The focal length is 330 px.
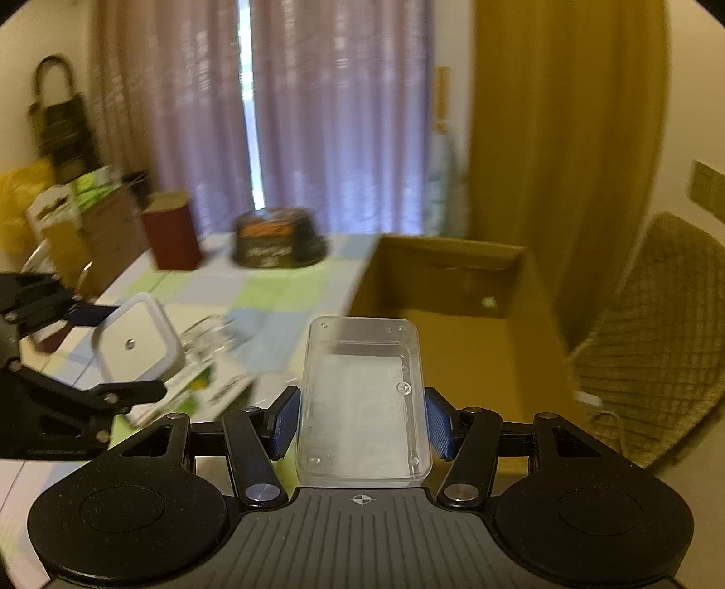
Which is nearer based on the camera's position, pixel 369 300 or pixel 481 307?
pixel 369 300

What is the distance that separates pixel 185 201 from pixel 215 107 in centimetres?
105.4

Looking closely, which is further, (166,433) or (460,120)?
(460,120)

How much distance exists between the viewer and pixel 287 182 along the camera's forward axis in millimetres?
1507

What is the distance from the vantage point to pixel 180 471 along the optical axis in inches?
2.23

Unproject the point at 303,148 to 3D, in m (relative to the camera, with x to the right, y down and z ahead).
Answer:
(-0.265, -0.758, 1.410)

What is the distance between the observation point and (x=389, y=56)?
3.605 ft

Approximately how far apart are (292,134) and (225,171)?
15.34 inches

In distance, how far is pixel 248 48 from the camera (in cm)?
108.2

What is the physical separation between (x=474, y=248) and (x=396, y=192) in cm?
114.3

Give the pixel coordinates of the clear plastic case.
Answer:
(362,399)

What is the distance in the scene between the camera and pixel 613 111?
48.0 centimetres

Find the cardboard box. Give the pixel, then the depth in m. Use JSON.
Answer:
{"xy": [453, 326], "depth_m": 0.494}

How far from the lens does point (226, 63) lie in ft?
3.656

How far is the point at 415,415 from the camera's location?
0.121 meters

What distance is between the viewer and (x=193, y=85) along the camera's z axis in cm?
117.8

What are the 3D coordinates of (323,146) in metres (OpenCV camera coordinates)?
(-0.174, -0.763, 1.405)

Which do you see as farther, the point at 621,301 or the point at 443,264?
the point at 621,301
